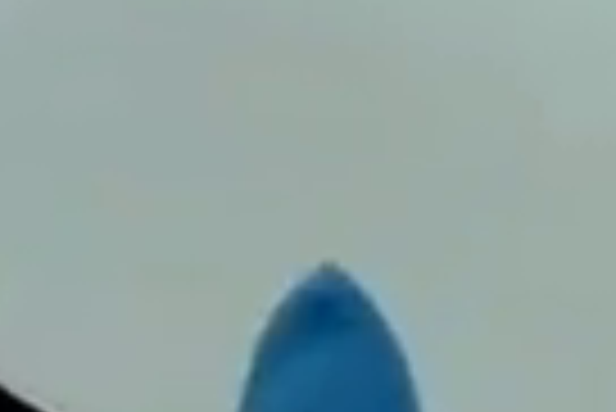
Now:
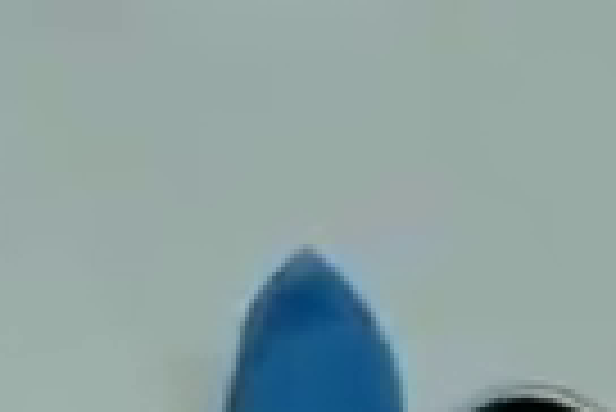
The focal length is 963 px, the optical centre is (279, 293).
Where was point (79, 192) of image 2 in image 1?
out of view
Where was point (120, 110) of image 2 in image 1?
out of view
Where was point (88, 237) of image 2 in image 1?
out of view
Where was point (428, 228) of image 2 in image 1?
out of view
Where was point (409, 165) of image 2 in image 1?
out of view
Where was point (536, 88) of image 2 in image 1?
out of view
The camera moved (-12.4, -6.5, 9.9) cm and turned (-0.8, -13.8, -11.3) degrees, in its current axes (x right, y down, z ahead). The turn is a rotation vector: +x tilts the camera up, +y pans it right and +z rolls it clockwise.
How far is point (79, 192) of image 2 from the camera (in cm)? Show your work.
Same point in image 1: out of view, so can't triangulate
Estimated depth ≈ 22.6 cm
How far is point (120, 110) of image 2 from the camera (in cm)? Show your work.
Same point in image 1: out of view, so can't triangulate
Estimated depth ≈ 24.8 cm
